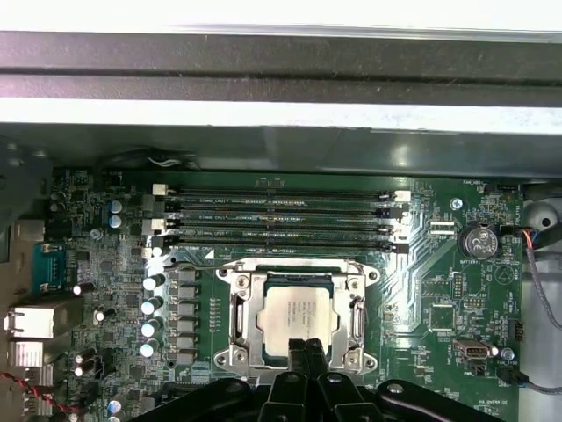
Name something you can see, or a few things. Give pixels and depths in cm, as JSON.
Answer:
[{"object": "motherboard", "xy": [457, 291], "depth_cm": 22.0}, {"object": "cpu cover", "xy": [239, 309], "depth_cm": 21.4}]

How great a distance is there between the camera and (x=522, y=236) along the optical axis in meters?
0.205

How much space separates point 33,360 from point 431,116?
231 millimetres

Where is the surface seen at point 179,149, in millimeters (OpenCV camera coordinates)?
(-52, -35, 180)

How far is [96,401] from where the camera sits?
0.220 metres

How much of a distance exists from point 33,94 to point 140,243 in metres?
0.158

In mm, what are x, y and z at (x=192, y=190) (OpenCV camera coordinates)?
(-55, -16, 218)

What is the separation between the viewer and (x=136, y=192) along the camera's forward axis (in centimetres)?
22.1

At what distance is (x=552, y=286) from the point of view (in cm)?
23.4

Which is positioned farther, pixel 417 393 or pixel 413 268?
pixel 413 268

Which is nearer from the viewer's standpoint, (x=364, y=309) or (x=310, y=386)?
(x=310, y=386)

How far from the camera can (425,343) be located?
21.9 centimetres

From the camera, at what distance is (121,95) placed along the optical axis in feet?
0.235

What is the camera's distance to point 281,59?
70 millimetres

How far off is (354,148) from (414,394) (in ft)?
0.316

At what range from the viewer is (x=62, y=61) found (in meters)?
0.070

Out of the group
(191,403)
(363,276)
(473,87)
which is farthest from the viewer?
(363,276)

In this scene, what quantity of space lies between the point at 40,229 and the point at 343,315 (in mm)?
183
